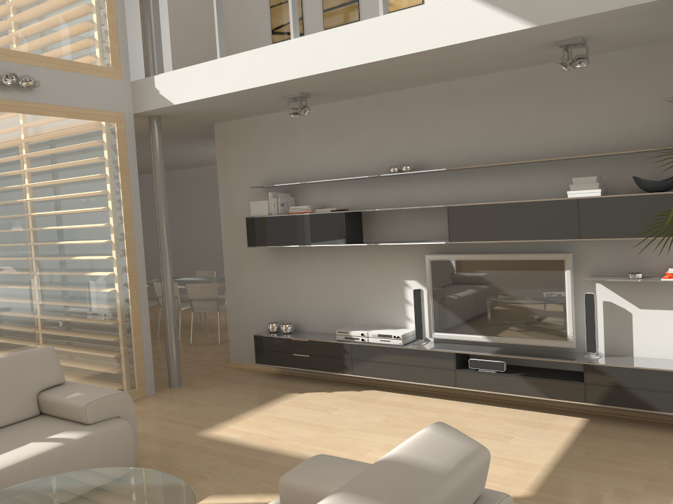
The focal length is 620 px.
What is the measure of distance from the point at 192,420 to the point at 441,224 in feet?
8.80

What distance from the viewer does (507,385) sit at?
15.9ft

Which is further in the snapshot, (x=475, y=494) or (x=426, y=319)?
(x=426, y=319)

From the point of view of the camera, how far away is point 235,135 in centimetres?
664

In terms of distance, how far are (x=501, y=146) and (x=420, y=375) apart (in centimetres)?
202

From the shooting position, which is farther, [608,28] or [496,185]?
[496,185]

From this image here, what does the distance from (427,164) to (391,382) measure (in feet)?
6.68

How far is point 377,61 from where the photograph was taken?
172 inches

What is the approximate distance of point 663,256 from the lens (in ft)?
14.5

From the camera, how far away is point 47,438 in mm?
3679

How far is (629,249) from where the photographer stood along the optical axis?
14.9 feet

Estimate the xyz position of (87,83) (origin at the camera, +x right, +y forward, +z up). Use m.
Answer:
(-2.20, 5.47, 1.49)

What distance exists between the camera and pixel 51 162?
17.1ft

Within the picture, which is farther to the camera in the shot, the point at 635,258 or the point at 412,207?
the point at 412,207

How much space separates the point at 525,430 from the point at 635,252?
1529 mm

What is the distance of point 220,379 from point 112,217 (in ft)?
6.51

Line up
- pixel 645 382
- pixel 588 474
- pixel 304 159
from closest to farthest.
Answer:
pixel 588 474 < pixel 645 382 < pixel 304 159

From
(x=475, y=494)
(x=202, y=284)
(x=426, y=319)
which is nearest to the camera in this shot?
(x=475, y=494)

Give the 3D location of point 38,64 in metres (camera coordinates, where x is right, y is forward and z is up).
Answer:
(-2.46, 5.11, 1.55)

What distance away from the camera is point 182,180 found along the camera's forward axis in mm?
12679

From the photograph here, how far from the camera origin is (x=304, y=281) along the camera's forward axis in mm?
6286

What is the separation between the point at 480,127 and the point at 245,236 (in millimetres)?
2812

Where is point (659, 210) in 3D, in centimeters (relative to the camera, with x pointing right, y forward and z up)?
(216, 415, 28)
